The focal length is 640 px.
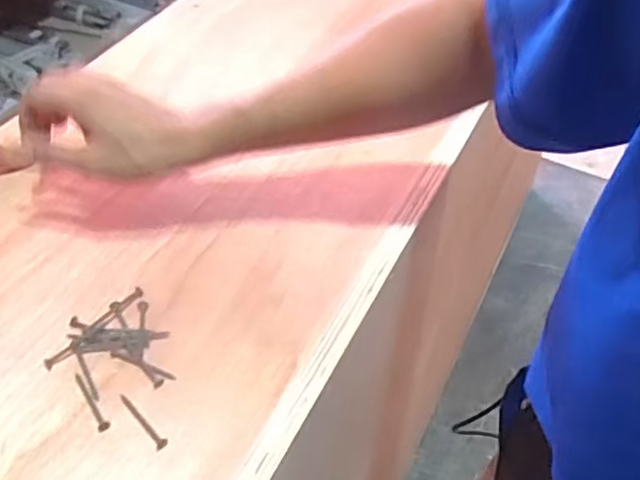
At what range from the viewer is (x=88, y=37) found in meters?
2.08

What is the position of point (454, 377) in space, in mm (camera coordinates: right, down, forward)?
(288, 293, 1368)

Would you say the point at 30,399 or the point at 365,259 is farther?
the point at 365,259

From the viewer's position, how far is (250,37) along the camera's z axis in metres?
0.76

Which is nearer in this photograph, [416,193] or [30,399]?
[30,399]

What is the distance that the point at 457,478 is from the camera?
4.095 ft

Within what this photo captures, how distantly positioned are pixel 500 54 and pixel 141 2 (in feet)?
6.78

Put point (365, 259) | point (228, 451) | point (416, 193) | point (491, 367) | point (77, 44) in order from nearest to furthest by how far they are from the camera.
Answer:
point (228, 451)
point (365, 259)
point (416, 193)
point (491, 367)
point (77, 44)

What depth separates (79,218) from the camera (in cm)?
52.8

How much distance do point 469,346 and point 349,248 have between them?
0.97m

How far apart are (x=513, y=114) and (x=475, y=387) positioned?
44.43 inches

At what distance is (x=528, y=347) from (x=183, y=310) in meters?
1.20

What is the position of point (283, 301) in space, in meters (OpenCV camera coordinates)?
(-0.027, 0.045, 0.472)

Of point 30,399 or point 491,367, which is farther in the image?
point 491,367

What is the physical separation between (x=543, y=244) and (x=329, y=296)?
1326 millimetres

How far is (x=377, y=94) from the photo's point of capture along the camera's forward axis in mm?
436

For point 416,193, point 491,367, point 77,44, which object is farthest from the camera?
point 77,44

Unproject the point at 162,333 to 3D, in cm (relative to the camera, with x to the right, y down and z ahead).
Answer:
(-11.0, 6.5, 44.9)

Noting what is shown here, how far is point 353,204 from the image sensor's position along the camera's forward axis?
1.798ft

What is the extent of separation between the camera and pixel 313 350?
1.452ft

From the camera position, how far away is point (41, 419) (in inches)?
16.01

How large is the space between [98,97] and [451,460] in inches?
41.37

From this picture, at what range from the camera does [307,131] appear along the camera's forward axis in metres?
0.46
